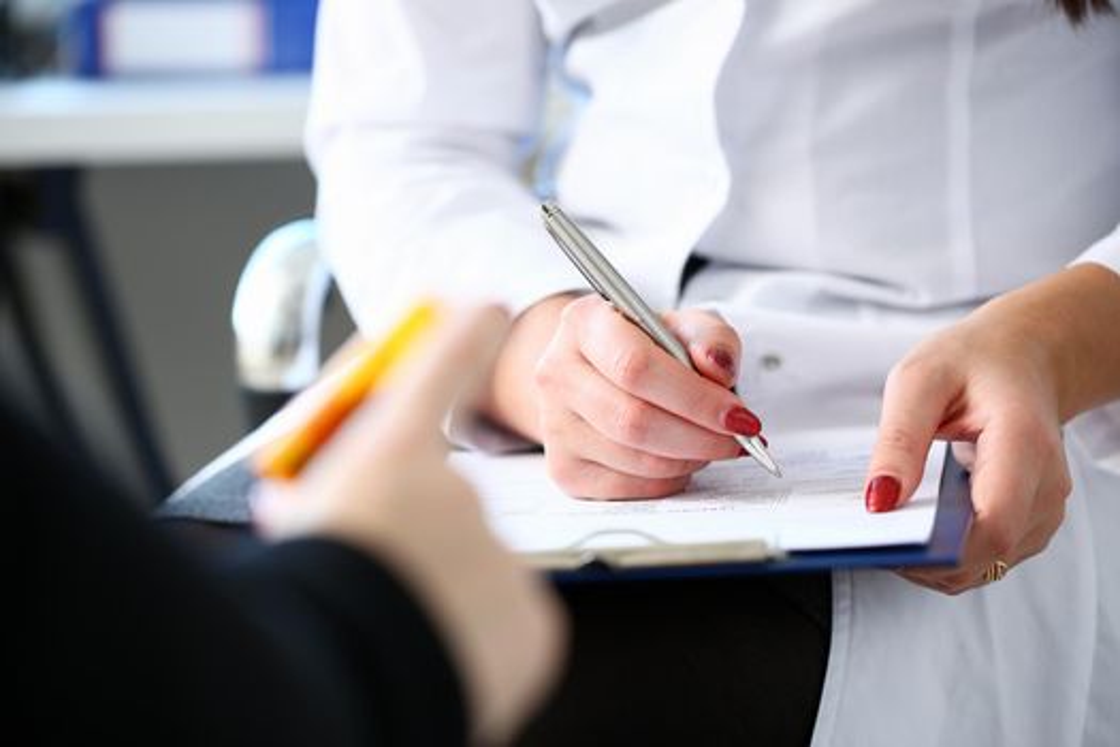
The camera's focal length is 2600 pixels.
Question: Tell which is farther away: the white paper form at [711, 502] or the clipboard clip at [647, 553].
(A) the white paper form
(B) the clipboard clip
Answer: A

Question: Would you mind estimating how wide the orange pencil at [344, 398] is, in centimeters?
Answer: 0.8 centimeters

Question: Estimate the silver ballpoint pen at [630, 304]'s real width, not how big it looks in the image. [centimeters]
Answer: 0.9 centimeters

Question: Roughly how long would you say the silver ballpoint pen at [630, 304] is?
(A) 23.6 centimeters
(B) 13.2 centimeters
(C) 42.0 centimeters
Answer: B

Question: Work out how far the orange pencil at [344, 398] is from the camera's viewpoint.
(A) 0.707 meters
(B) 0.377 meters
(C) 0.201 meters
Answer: A

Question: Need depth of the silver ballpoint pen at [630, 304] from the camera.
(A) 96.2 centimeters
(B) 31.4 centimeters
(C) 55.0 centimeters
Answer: A

